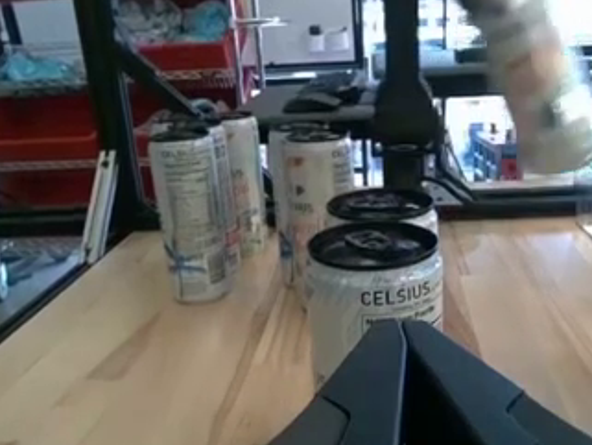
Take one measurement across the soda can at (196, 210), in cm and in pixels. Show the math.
True size: about 5.3 cm
Opposite edges: (160, 215), (220, 207)
Apparent size = sqrt((220 - 160)^2 + (215 - 207)^2) = 61 px
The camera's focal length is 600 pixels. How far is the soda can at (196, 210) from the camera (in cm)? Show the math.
Distance from the camera = focal length * true size / apparent size = 600 * 5.3 / 61 = 52.1 cm
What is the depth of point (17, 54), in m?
3.069
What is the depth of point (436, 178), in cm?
78.3
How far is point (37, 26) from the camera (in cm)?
323.7
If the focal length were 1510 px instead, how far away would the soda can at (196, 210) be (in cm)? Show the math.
Distance from the camera = focal length * true size / apparent size = 1510 * 5.3 / 61 = 131.2 cm
